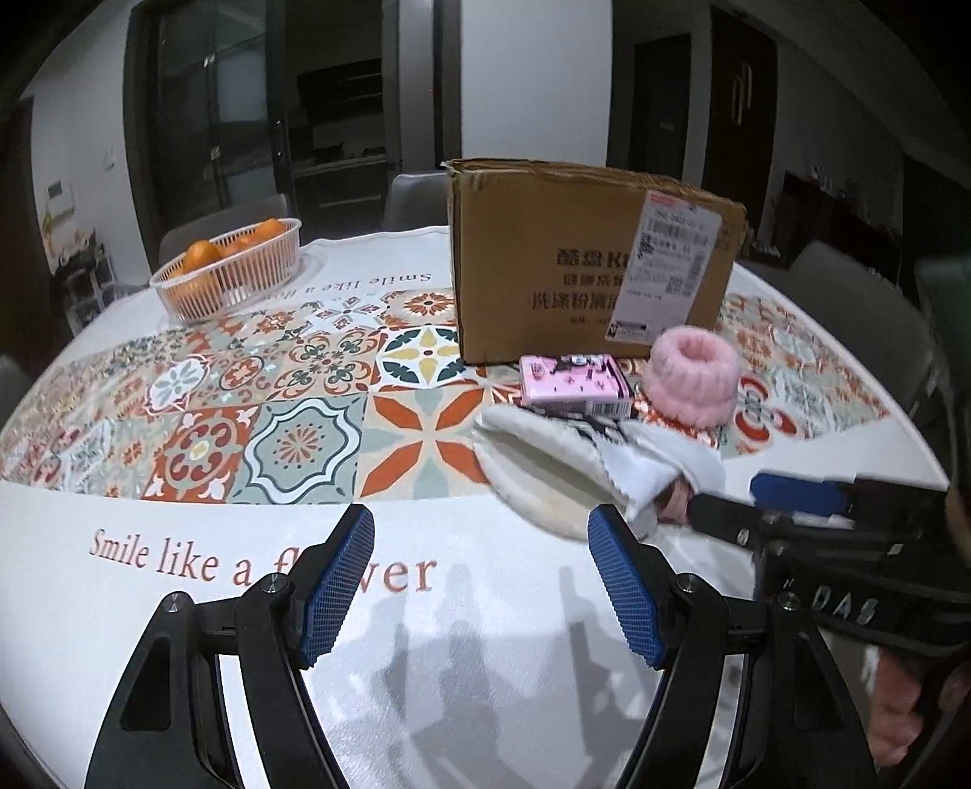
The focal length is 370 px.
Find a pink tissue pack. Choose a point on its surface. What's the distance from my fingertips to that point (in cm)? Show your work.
Where the fingertips would meet: at (480, 510), depth: about 13.1 cm
Pink tissue pack: at (574, 380), depth: about 23.8 cm
Ahead = object depth - fingertip depth = 23.8 - 13.1 = 10.7 cm
Right of the fingertips: about 6.1 cm
Down from the fingertips: about -5.6 cm
Distance = sqrt(ahead^2 + right^2 + down^2) = sqrt(10.7^2 + 6.1^2 + (-5.6)^2) = 13.5 cm
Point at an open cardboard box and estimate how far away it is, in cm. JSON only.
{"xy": [583, 261], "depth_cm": 24.0}
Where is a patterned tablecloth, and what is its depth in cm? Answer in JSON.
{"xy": [292, 425], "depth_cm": 24.9}
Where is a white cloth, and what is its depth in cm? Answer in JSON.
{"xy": [644, 462], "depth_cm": 16.6}
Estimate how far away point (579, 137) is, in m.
1.15
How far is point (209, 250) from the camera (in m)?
0.40
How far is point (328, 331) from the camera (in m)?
0.35
